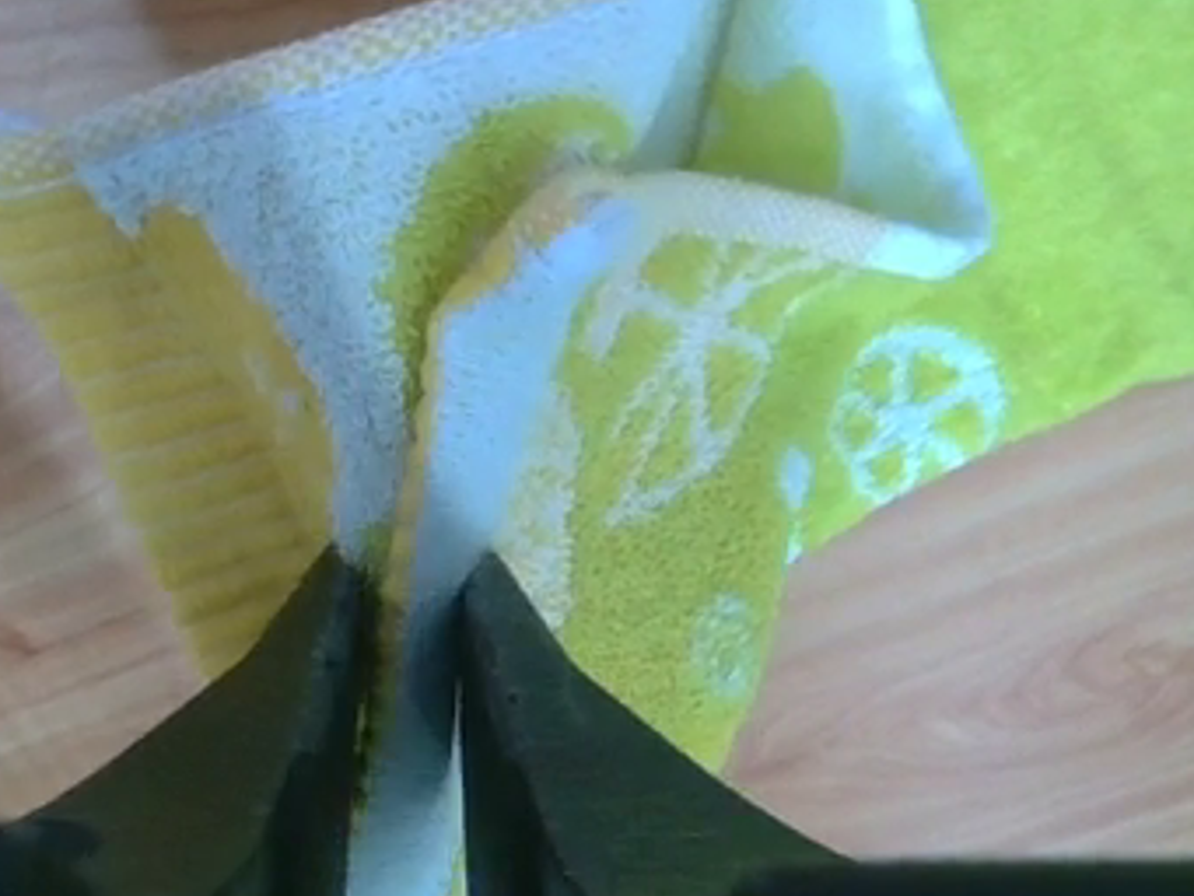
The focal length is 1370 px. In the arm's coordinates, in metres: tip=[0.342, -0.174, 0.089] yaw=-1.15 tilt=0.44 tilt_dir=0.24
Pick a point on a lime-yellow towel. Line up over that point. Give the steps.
Lime-yellow towel: at (1052, 47)
Spot straight below the gripper: (409, 593)
Gap right in the picture ~ 0.103 m
Gap up in the picture ~ 0.046 m
Picture right, in the arm's axes = (cos(yaw), sin(yaw)) = (cos(-1.15), sin(-1.15)) = (0.408, -0.913)
Picture up, in the arm's axes = (-sin(yaw), cos(yaw)) = (0.913, 0.408)
Move = gap right * picture right + gap up * picture up = 0.103 * (0.408, -0.913) + 0.046 * (0.913, 0.408) = (0.084, -0.075) m
Goal = tip + move = (0.342, -0.174) + (0.084, -0.075) = (0.426, -0.249) m
Length of the move = sqrt(0.084**2 + (-0.075)**2) = 0.113 m
Lined up before the move (within 0.02 m)? 0.113 >= 0.02, so no
